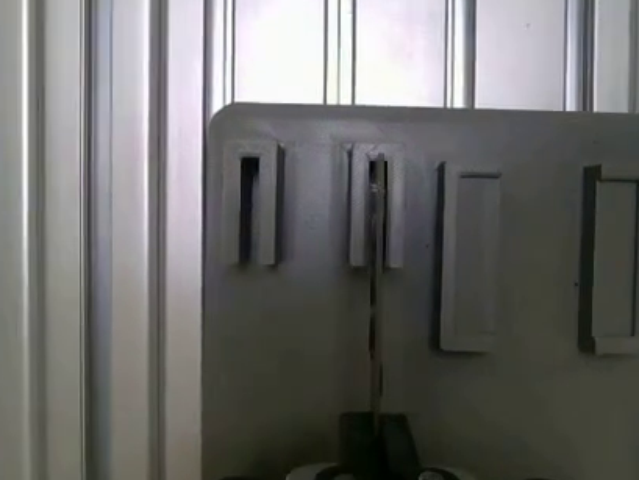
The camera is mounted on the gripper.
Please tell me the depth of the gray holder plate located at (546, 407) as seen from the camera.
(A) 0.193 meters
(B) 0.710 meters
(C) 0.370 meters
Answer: (A) 0.193 meters
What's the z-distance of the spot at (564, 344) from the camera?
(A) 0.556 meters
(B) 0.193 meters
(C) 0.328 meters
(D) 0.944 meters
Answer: (B) 0.193 meters
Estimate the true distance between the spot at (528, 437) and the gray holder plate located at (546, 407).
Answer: 0.011 meters.
